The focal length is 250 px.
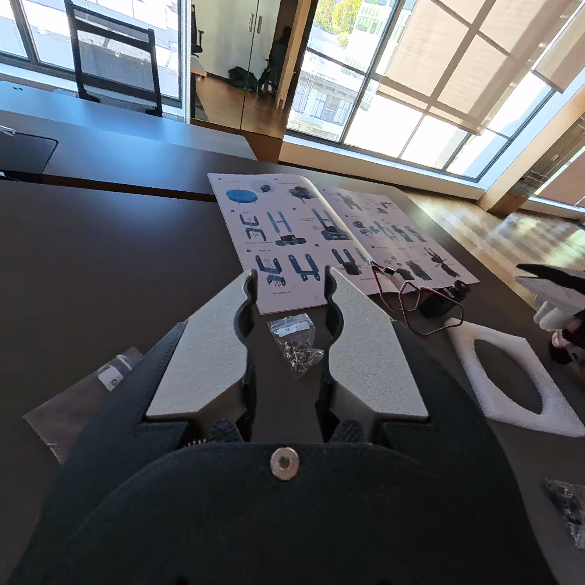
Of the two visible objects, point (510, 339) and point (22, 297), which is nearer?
point (22, 297)

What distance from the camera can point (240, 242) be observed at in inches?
12.02

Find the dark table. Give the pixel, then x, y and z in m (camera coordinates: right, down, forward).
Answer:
(111,269), at (-0.165, -0.021, 0.223)

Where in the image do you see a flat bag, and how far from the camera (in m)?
[79,405], 0.151 m

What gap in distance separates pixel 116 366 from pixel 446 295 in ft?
1.111

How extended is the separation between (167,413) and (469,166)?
21.520ft

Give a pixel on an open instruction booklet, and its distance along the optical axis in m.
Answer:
(316, 231), 0.359 m

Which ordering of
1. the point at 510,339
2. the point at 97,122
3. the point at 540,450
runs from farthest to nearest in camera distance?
the point at 97,122 > the point at 510,339 > the point at 540,450

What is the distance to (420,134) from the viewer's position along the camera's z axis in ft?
13.074

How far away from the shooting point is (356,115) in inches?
135.46

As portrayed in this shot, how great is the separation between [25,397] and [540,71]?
6.234m

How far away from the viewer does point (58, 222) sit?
0.240 m

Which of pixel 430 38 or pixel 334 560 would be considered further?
pixel 430 38

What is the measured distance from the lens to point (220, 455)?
2.03 inches

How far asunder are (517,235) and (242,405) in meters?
6.391

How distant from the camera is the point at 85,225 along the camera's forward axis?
0.248 meters

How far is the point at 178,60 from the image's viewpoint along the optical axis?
2.467 metres

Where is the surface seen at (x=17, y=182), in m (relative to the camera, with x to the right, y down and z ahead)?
(-0.289, -0.116, 0.258)

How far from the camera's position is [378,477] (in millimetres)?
48

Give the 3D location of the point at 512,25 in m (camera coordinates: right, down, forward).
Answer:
(2.828, -3.435, 3.157)
